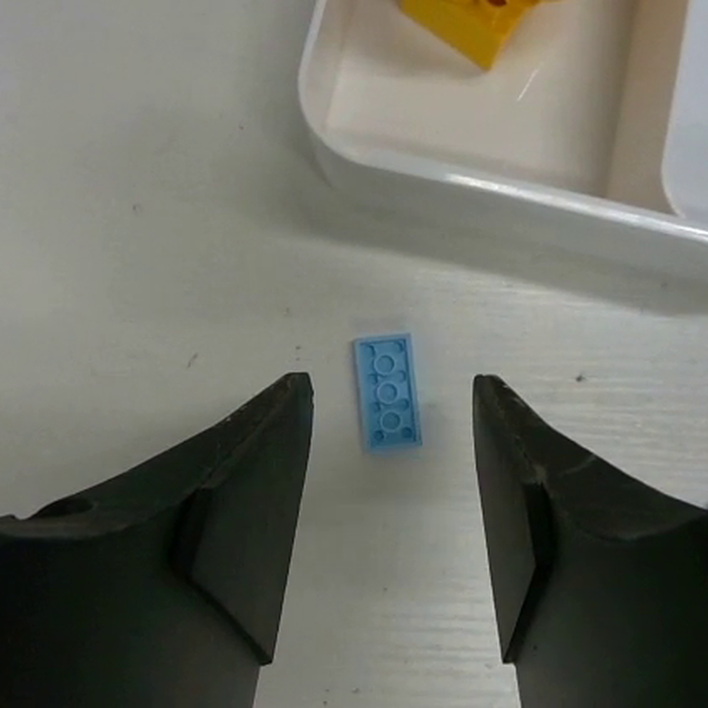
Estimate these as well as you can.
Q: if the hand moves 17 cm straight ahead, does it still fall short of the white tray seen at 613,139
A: no
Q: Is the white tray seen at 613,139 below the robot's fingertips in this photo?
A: no
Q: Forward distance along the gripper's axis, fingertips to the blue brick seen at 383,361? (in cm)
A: 2.4 cm
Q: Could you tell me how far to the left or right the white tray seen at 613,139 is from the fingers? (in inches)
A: right 2.4 in
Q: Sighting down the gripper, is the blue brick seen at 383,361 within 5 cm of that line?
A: yes
